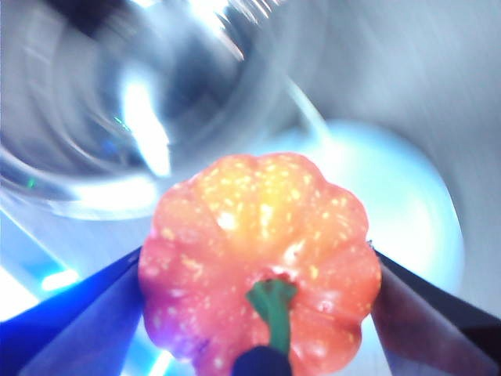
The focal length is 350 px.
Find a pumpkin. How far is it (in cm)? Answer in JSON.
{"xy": [263, 259], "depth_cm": 9.9}
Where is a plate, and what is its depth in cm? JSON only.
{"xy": [391, 197], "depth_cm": 32.2}
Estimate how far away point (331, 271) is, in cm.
10.1
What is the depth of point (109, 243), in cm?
34.5
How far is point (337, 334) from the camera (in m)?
0.102
